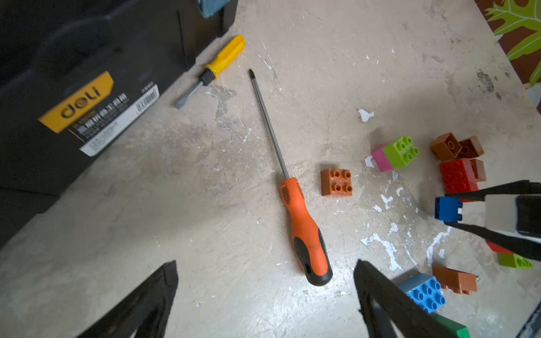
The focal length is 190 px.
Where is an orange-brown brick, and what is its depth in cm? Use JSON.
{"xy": [336, 182], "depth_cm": 23.7}
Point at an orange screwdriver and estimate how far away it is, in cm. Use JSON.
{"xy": [305, 228], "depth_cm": 20.2}
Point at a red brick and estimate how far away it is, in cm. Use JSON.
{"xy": [456, 175], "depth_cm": 30.0}
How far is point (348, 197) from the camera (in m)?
0.259
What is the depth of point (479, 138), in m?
0.376
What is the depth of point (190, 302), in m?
0.181
